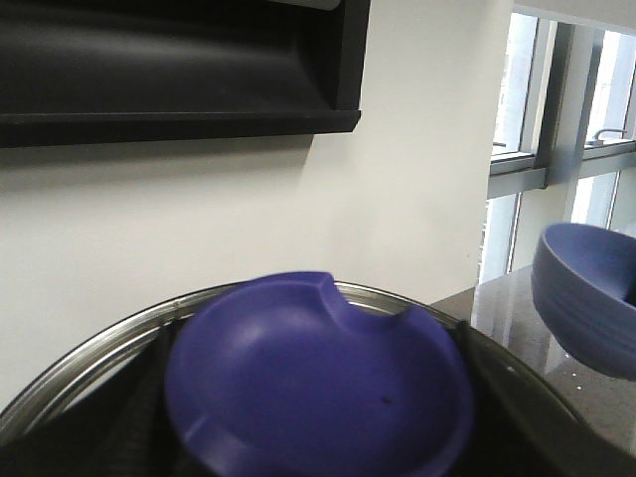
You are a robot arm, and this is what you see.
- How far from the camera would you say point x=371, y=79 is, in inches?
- 22.9 in.
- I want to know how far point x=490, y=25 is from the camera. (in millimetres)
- Point x=490, y=25 sits about 689 mm away.
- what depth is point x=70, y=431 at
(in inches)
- I'd say 2.7 in.
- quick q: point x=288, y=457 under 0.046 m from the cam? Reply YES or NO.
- NO
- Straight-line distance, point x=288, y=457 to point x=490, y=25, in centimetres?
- That's roughly 72.6 cm.
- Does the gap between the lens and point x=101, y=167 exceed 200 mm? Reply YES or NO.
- YES
